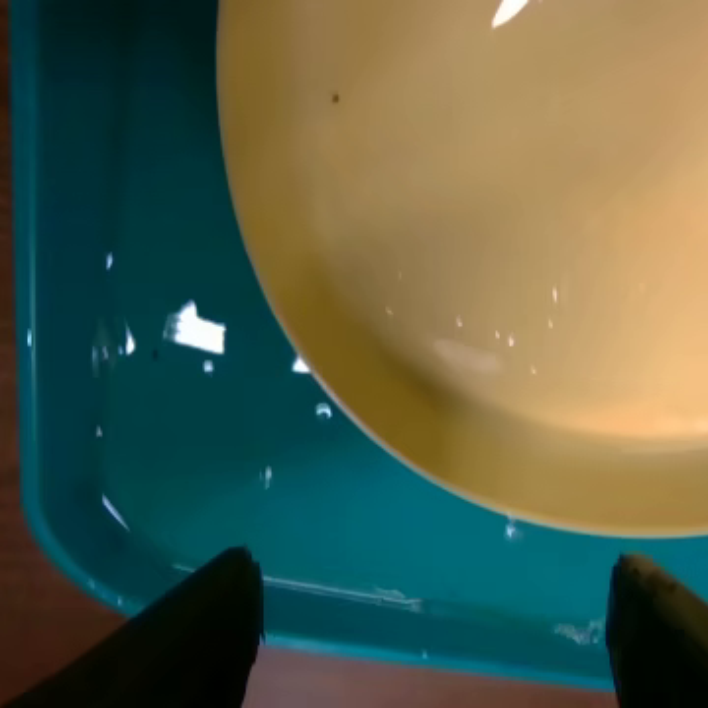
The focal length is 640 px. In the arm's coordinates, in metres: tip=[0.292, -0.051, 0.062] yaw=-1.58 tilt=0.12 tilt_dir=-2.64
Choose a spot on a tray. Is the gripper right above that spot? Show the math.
Tray: pixel (193, 453)
Where the gripper would land: (416, 351)
Gap right in the image ≈ -0.059 m
Gap up in the image ≈ -0.033 m
Image right, in the arm's axes = (cos(yaw), sin(yaw)) = (cos(-1.58), sin(-1.58)) = (-0.009, -1.000)
Image up, in the arm's axes = (-sin(yaw), cos(yaw)) = (1.000, -0.009)
Move = gap right × image right + gap up × image up = -0.059 × (-0.009, -1.000) + (-0.033) × (1.000, -0.009) = (-0.032, 0.059) m
Goal = tip + move = (0.292, -0.051) + (-0.032, 0.059) = (0.260, 0.008) m
Length of the move = √((-0.032)² + 0.059²) = 0.067 m
Lined up (within 0.02 m)? 0.067 ≥ 0.02, so no
